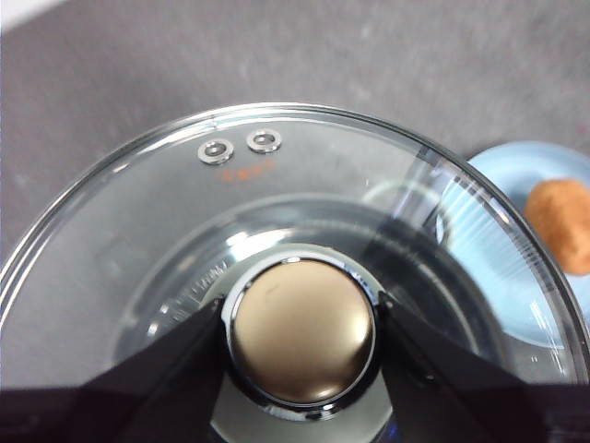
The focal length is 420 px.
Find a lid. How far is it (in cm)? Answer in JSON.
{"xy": [101, 237], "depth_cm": 16.6}
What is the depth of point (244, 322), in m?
0.10
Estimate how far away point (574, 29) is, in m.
0.50
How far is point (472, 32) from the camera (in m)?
0.50
